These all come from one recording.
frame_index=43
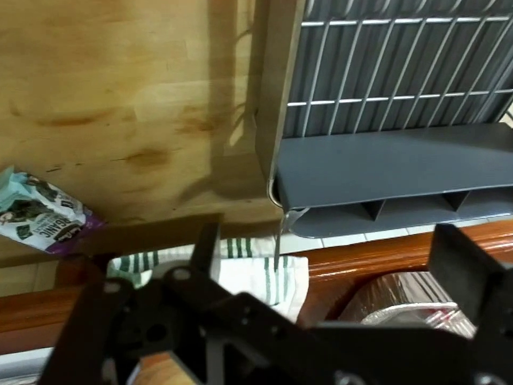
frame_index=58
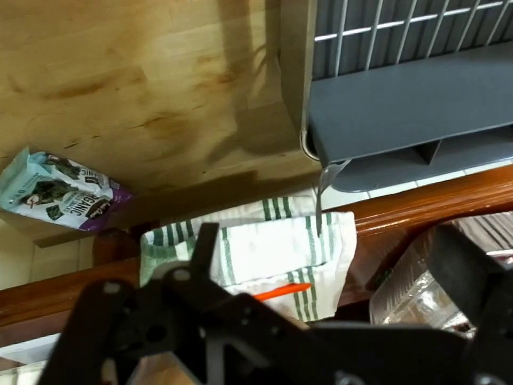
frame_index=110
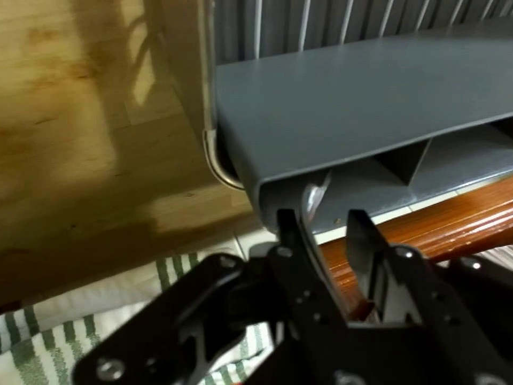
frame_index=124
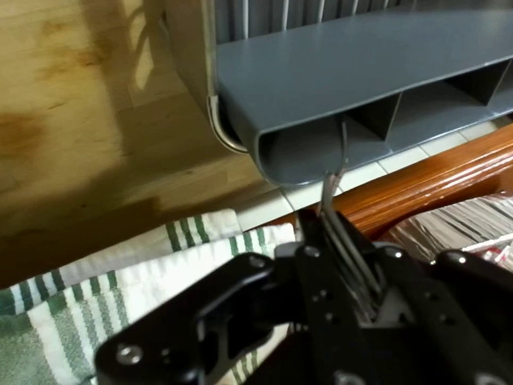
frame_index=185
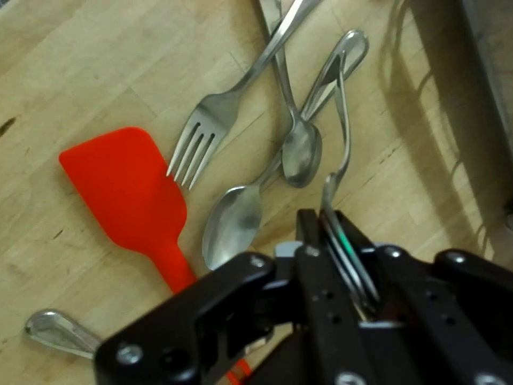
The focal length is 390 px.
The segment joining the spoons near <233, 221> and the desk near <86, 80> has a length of 12.9 cm.
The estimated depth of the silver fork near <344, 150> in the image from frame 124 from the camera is 26.3 cm.
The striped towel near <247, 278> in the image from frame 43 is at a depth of 45.3 cm.
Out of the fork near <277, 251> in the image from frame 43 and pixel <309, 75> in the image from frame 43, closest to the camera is pixel <309, 75> in the image from frame 43.
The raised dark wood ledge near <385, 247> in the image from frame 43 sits 49.8 cm from the camera.
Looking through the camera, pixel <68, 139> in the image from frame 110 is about 29.2 cm away.
